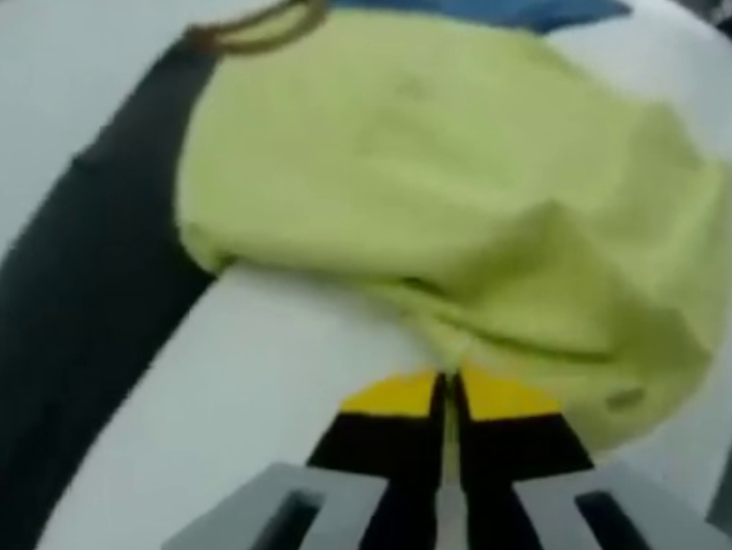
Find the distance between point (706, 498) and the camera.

120 millimetres

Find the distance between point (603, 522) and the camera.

49 millimetres

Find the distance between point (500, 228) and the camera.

154 millimetres

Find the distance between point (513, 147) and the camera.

222 millimetres

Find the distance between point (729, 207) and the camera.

209 millimetres

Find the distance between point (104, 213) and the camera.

189 millimetres

